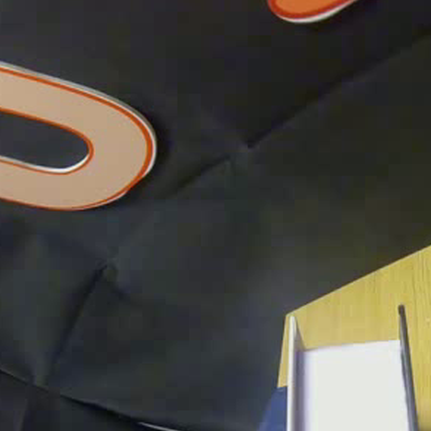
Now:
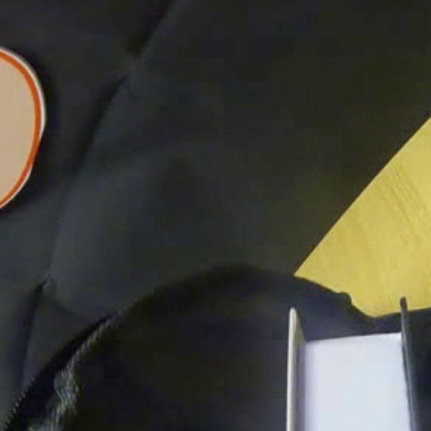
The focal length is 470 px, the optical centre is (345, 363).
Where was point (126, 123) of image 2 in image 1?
[223, 188]
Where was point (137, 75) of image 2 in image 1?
[245, 158]
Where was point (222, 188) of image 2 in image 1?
[281, 242]
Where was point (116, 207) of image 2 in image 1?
[191, 237]
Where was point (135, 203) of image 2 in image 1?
[208, 238]
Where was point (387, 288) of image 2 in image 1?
hidden
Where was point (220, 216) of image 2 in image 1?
[271, 256]
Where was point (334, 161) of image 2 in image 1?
[377, 242]
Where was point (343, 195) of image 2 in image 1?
[373, 260]
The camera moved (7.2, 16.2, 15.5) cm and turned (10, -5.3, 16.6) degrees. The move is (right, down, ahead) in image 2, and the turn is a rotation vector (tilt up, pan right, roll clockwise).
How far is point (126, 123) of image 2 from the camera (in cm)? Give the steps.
In image 1: (223, 188)
Lens distortion: too large to triangulate
Estimated depth ≈ 34.9 cm
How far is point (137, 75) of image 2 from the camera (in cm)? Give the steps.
In image 1: (245, 158)
Lens distortion: too large to triangulate
Estimated depth ≈ 30.8 cm
